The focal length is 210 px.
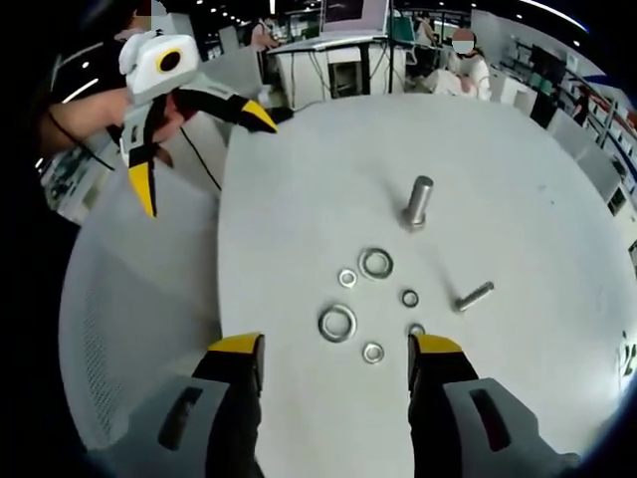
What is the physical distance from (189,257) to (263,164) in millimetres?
190

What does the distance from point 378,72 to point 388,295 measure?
1.660 meters

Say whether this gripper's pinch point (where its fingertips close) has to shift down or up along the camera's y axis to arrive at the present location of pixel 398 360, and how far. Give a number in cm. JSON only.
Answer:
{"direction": "down", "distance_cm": 4.1}

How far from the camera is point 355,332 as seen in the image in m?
0.178

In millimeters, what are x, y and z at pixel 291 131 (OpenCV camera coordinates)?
(-70, -225, 377)

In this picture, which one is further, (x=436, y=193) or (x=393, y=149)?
(x=393, y=149)

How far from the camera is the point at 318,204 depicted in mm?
261

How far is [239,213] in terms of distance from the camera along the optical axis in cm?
27.2

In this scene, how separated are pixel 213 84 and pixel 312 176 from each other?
0.187m

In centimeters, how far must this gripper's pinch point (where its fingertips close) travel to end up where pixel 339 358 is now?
5.7

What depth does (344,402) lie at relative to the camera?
0.474 ft

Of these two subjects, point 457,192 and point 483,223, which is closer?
point 483,223

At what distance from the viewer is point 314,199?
0.875 ft

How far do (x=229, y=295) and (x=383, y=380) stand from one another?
0.178 meters

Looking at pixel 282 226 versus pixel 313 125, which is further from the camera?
pixel 313 125

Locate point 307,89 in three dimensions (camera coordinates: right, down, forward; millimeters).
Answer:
(-127, -1043, 1139)

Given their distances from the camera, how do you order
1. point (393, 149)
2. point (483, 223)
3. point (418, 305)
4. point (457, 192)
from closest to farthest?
point (418, 305) → point (483, 223) → point (457, 192) → point (393, 149)

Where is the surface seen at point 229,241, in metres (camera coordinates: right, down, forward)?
(-0.122, -0.004, 0.249)

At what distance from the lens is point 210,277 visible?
23.9 cm

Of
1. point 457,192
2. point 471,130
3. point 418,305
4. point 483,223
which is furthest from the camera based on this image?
point 471,130

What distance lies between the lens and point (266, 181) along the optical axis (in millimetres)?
299

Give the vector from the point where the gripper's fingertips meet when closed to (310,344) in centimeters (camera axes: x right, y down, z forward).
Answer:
(-1.8, 2.8, 5.1)

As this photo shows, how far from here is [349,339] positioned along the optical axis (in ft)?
0.574

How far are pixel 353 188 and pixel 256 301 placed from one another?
18.2 centimetres

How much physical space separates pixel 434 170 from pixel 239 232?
29.2 centimetres

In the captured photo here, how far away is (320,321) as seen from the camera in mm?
186

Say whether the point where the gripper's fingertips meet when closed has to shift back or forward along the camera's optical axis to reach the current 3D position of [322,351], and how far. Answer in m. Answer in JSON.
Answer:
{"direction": "forward", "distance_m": 0.046}
